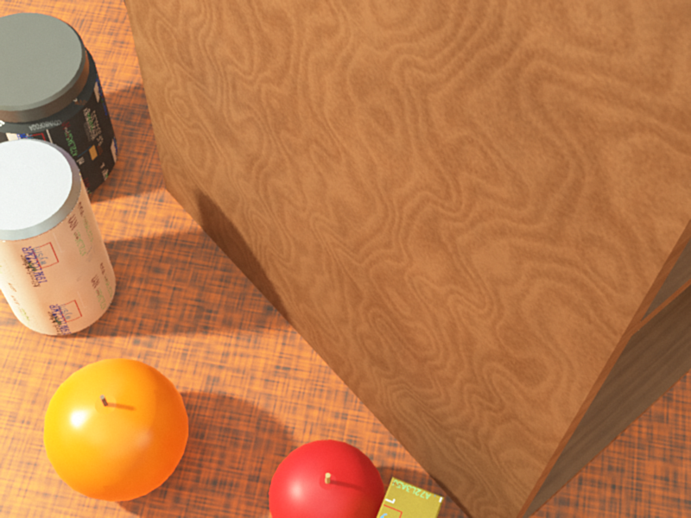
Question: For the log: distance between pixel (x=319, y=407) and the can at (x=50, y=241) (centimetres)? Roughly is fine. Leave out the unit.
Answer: 19

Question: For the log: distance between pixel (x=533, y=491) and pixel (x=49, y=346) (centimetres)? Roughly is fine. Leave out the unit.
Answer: 31

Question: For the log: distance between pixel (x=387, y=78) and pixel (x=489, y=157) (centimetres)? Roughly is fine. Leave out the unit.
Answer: 5

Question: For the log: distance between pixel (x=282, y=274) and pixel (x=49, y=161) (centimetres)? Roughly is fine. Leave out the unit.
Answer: 14

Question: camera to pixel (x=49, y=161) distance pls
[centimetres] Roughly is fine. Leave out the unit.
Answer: 57

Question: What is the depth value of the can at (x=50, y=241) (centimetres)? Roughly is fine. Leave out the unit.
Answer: 56

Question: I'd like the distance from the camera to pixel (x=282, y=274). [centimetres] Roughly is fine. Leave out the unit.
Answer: 61

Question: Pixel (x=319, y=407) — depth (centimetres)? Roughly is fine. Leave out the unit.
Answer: 63

